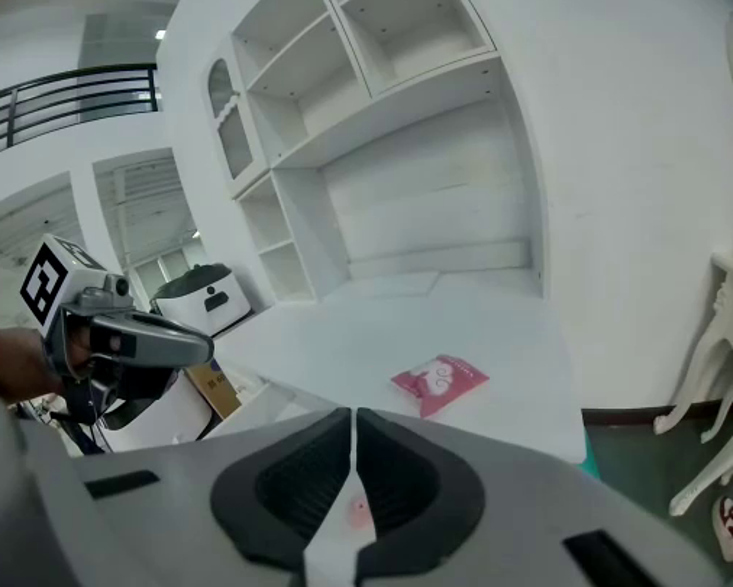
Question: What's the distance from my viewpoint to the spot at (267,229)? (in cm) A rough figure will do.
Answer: 92 cm

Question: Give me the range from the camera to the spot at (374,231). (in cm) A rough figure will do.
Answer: 84 cm

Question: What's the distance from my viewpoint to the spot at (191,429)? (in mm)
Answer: 892 mm

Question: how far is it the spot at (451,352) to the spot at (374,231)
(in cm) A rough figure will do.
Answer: 60 cm

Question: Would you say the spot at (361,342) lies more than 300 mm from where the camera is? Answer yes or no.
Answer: Yes

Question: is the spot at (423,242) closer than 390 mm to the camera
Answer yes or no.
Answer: No

